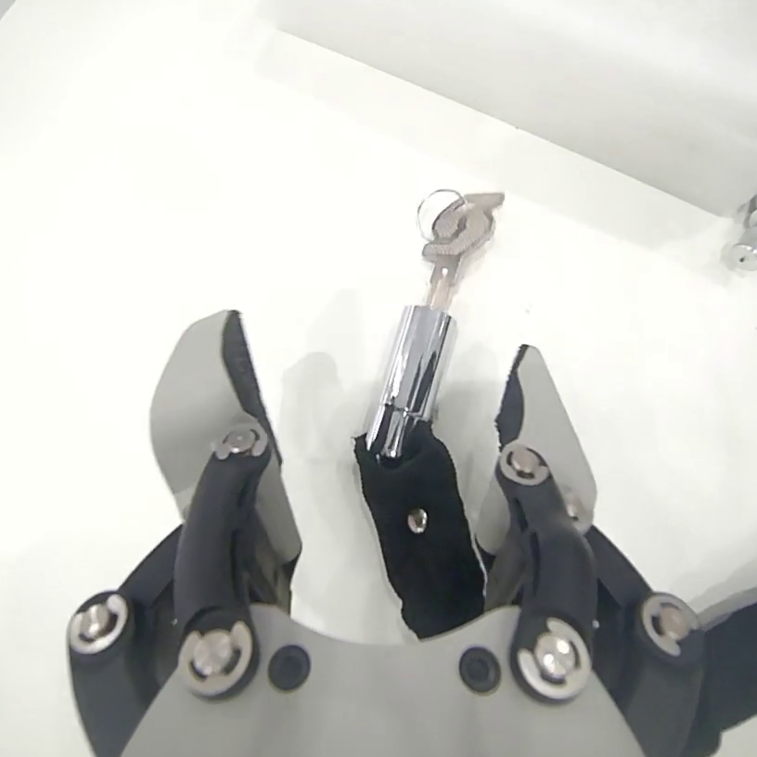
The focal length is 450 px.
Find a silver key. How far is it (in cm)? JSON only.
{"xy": [463, 226], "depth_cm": 16.0}
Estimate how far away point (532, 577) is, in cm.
6.7
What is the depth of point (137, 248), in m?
0.177
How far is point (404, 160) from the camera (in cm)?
17.2
